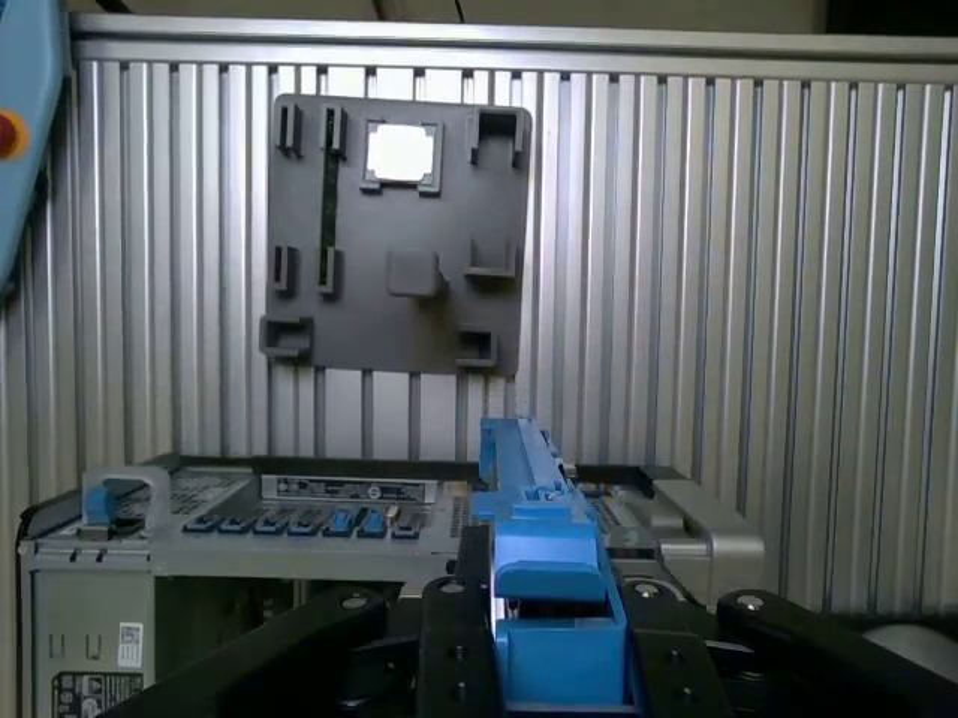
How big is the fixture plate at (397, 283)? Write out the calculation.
Actual size ≈ 21.3 cm
Edges: (388, 369), (403, 102)
Size in the image = sqrt((403 - 388)^2 + (369 - 102)^2) = 267 px
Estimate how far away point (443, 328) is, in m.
0.477
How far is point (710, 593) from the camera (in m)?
0.329
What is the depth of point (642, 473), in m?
0.460
